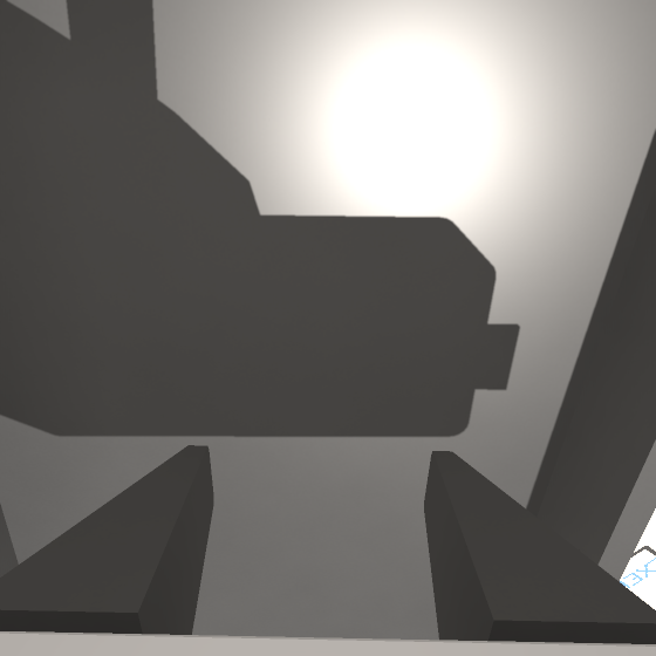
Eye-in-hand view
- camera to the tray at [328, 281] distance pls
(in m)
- ~0.140 metres
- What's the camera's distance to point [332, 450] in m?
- ~0.167 metres
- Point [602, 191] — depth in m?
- ~0.130 metres
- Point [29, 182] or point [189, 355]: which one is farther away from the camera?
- Point [189, 355]
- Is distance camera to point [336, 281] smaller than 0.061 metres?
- No
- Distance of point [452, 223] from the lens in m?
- ~0.133 metres
